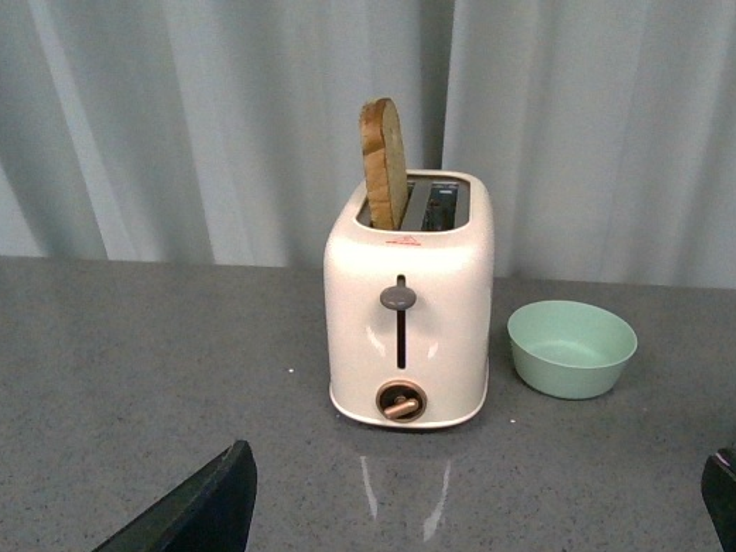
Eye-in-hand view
<question>Going 0.2 m along the direction the fingers point: short of the bread slice near (379, 120) still? Answer yes or no.</question>
<answer>Yes.</answer>
<question>If I want the fingers aimed exactly at the bread slice near (379, 120), how do I shift them without going forward?</question>
<answer>Left: 0.042 m, then up: 0.006 m.</answer>
